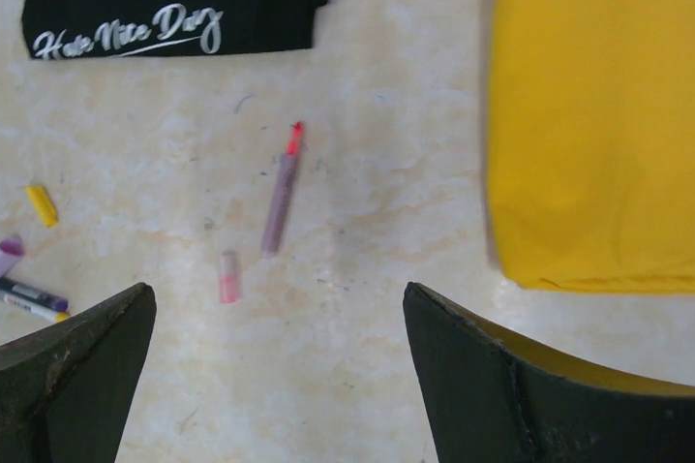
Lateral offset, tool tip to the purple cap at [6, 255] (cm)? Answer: Left: 25.9 centimeters.
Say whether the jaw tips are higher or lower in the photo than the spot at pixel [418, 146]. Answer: Lower.
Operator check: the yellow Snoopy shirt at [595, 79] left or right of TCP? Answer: Right.
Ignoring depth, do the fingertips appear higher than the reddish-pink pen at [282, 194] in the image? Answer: Nope.
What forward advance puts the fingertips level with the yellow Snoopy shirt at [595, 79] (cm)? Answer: 14.4 centimeters.
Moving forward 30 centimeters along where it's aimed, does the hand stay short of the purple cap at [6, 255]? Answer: Nope.
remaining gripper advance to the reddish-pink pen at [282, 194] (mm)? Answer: 148 millimeters.
